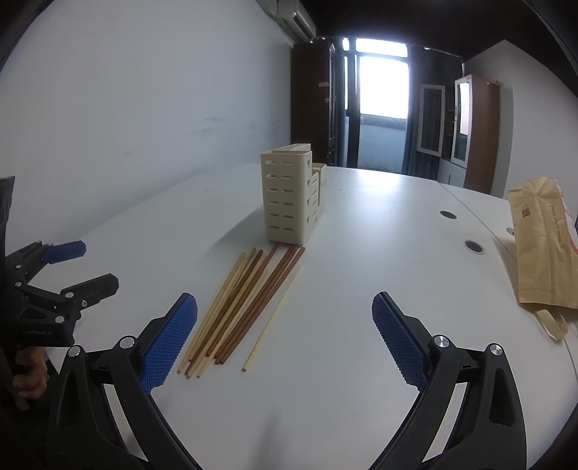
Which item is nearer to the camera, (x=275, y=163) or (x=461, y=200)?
(x=275, y=163)

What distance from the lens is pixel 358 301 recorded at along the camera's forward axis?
27.5 cm

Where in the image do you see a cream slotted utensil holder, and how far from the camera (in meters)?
(289, 197), 0.362 meters

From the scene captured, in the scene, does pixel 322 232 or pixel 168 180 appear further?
pixel 168 180

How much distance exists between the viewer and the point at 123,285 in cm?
28.4

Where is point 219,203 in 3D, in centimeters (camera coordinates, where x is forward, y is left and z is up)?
(61.3, 20.2, 9.7)

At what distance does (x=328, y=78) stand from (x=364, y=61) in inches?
51.33

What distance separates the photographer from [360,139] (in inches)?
118.60

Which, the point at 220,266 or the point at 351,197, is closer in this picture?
the point at 220,266

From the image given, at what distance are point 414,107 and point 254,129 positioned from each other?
2.337m

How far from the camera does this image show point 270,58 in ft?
4.836

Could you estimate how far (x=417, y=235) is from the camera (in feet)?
1.410

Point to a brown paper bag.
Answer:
(546, 246)

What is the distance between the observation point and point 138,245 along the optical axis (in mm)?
400

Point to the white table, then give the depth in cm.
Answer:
[361, 253], 37.7 cm

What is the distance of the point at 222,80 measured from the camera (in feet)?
3.386

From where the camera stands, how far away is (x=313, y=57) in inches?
69.69

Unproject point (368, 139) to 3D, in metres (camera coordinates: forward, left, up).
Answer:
(2.968, -1.179, 1.458)

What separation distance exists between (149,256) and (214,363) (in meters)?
0.271

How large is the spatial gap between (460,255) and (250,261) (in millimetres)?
409
